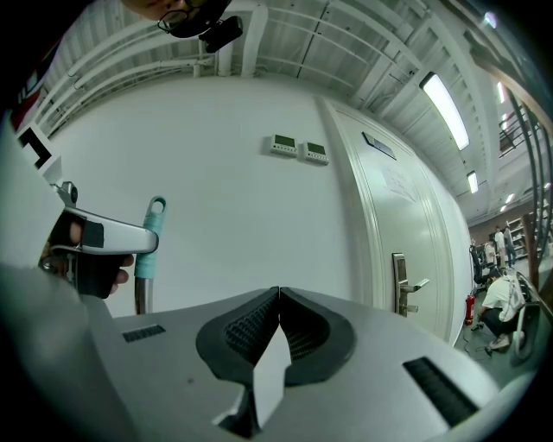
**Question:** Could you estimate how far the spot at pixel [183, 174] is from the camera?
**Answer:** 27.2 cm

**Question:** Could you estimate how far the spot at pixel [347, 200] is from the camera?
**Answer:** 37.9 cm

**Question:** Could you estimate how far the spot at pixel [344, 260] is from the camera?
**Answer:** 31.3 cm

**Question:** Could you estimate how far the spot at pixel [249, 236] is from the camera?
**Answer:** 27.1 cm

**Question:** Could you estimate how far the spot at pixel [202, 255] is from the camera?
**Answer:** 23.3 cm

